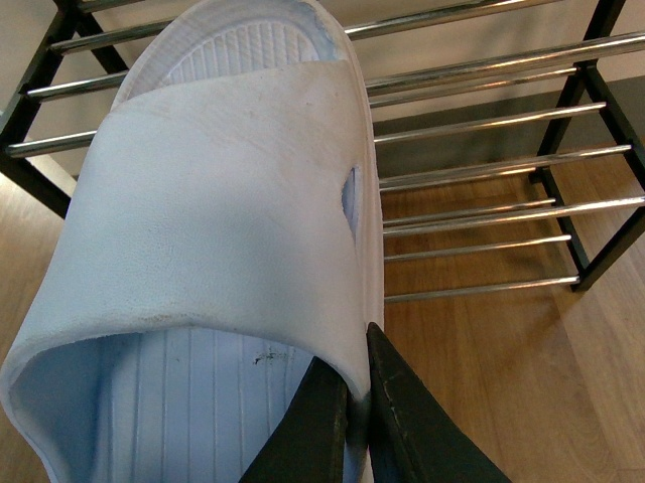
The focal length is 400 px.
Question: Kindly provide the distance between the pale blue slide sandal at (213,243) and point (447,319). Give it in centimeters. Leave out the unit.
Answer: 49

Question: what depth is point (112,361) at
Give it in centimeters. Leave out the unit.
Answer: 12

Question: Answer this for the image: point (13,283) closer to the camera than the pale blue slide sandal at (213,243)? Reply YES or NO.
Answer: NO

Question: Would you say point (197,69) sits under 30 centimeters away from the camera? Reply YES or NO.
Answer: YES

